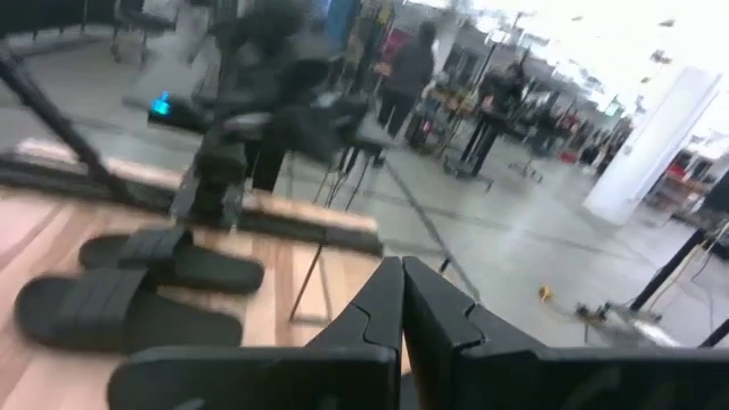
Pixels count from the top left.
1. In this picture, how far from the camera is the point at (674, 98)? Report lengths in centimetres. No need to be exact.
approx. 416 cm
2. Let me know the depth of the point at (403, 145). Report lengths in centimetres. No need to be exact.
approx. 530 cm
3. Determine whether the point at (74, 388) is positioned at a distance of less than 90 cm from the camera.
yes
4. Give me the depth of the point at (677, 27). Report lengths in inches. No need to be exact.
approx. 168 in
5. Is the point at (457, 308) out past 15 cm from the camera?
no
